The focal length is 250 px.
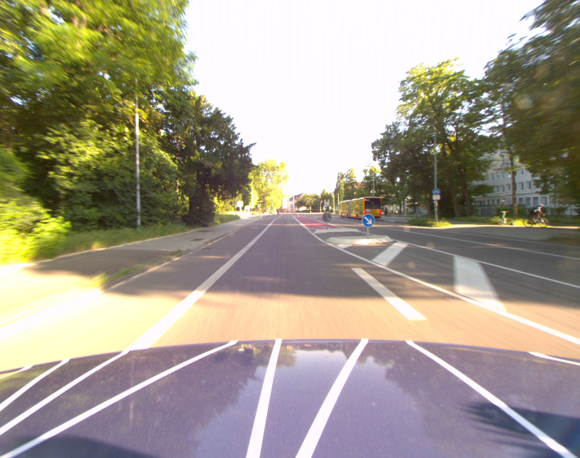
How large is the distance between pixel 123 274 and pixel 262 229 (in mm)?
15836

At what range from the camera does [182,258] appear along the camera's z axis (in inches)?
368

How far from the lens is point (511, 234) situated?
646 inches

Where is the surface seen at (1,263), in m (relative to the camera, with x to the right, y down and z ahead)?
(-7.57, 0.90, 6.41)

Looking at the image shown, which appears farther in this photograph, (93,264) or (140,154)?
(140,154)

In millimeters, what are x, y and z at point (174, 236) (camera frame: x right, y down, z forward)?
(-7099, 437, 15365)

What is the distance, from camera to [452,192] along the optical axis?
116ft

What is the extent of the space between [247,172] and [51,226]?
589 inches

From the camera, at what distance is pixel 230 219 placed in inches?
1426

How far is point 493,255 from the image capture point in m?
8.91

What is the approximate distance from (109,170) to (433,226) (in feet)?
80.4

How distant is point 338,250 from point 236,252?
4066mm

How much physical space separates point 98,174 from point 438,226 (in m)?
25.4

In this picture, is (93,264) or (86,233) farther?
(86,233)

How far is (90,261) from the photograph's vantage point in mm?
8062

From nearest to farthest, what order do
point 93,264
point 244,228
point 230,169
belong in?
point 93,264 < point 230,169 < point 244,228

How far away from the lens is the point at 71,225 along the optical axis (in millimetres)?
11266

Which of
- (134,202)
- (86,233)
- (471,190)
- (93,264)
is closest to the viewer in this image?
(93,264)

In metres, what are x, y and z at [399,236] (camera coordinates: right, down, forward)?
(6.13, 0.40, 14.67)

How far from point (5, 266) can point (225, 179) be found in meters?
13.5

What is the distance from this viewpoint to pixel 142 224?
1392 centimetres

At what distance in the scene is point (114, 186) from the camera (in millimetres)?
11336
